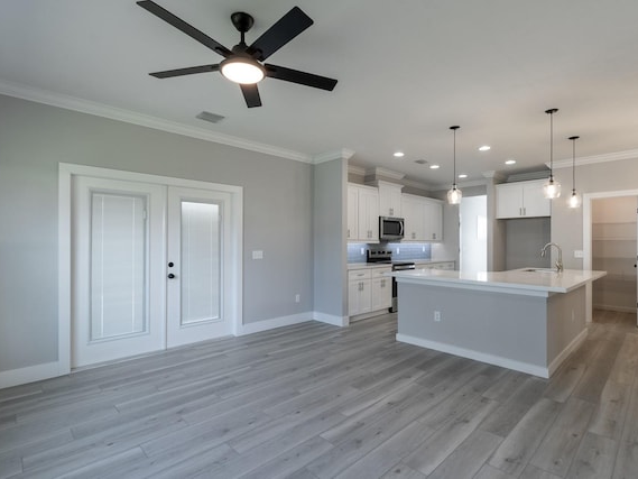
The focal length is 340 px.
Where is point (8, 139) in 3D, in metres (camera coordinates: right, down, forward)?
(-2.91, -0.94, 3.24)

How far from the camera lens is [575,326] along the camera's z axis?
4224 mm

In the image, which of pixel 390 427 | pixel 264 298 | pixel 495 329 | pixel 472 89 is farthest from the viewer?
pixel 264 298

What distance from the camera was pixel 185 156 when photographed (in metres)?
4.35

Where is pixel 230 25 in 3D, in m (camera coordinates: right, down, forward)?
(-0.60, -1.46, 2.31)

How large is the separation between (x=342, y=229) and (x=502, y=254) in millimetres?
3854

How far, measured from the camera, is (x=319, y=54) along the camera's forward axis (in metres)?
2.61

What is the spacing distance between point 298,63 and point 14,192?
9.64 ft

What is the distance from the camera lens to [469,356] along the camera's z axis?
388cm

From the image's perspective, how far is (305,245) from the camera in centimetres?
567

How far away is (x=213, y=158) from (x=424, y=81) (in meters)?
2.89

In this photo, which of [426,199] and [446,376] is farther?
[426,199]

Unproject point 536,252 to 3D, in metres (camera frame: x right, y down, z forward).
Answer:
(4.38, 0.27, 6.64)

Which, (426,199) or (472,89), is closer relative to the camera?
(472,89)

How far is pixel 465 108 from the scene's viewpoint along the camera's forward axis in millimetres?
3541

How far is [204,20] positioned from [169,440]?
2.87m

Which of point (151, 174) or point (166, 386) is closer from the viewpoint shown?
point (166, 386)

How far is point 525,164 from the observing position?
19.3 ft

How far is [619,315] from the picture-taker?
5.93 m

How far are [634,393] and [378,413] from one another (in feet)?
7.74

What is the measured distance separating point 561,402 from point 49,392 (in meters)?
4.53

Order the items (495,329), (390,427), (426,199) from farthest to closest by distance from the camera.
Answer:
(426,199) → (495,329) → (390,427)

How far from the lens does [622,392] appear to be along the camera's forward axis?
296cm
